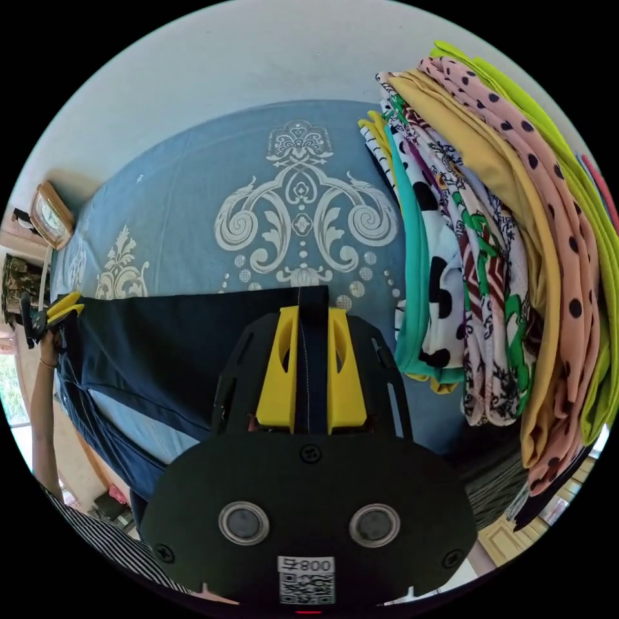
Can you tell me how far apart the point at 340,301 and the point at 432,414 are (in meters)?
0.196

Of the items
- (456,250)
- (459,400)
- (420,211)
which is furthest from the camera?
(459,400)

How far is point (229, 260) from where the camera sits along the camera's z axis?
8.48 inches

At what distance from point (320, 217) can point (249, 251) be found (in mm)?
100

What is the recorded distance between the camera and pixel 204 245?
21.9 cm

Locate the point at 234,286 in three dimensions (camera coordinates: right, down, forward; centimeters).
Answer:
(-9.4, -3.5, 21.3)

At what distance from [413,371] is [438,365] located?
33mm

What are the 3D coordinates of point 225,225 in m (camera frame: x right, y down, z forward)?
(-0.117, -0.123, 0.218)

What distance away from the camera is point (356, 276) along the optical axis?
0.670 ft

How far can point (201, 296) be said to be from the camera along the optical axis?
0.215 m

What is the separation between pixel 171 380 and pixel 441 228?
0.349 metres

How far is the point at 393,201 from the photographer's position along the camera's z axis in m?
0.204

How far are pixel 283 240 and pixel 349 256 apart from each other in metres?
0.084

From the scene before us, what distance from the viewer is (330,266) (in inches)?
8.13

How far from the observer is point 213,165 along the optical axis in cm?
22.4

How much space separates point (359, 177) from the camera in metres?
0.208

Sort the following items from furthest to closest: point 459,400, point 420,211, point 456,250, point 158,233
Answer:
point 158,233
point 459,400
point 420,211
point 456,250

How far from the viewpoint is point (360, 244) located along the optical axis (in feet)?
0.674

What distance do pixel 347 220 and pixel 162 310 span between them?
0.292 meters

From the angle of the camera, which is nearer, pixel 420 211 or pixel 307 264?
pixel 420 211

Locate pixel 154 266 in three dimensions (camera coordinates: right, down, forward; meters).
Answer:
(-0.256, -0.079, 0.227)

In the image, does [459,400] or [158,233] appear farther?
[158,233]
